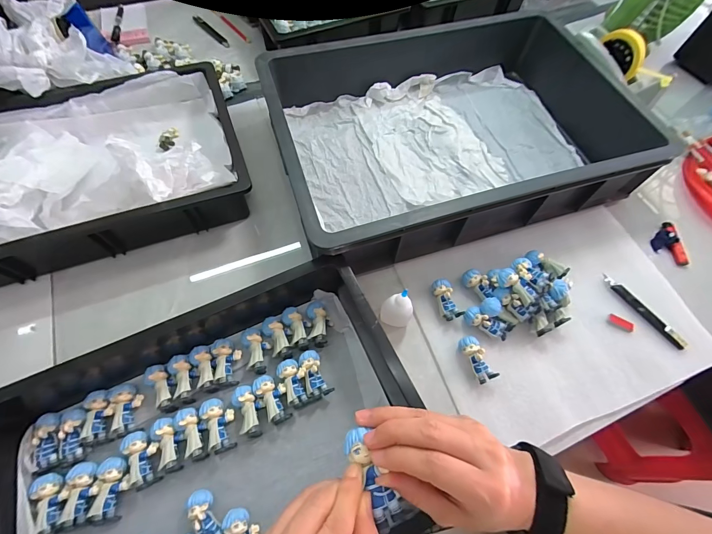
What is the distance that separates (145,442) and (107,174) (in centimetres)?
43.8

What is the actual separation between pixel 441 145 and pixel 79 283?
2.154 ft

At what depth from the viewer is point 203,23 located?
79.7 cm

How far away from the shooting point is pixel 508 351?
0.487 meters

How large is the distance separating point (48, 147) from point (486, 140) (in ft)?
2.448

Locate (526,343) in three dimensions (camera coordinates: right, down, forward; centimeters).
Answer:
(24.8, 11.1, 49.2)

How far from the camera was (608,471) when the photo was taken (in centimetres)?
106.3

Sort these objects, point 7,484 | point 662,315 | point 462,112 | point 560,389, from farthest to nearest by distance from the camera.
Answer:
point 462,112, point 662,315, point 560,389, point 7,484

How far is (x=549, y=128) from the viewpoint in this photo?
0.693m

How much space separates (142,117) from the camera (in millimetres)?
626

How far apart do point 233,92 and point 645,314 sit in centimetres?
83.5

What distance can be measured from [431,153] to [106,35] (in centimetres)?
75.5

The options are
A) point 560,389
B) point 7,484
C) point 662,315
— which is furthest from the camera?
point 662,315

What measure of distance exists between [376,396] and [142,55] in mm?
830

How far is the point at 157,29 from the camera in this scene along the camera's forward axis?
0.770m

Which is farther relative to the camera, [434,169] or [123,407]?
[434,169]

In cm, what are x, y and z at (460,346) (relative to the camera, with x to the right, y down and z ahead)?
(14.6, 11.1, 47.3)

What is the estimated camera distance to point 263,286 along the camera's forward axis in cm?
43.6

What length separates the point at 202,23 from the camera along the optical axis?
794mm

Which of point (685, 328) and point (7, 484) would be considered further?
point (685, 328)

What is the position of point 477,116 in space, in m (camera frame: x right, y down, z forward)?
(0.251, -0.312, 0.699)

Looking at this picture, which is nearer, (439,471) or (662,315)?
(439,471)

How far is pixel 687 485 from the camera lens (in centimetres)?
84.7
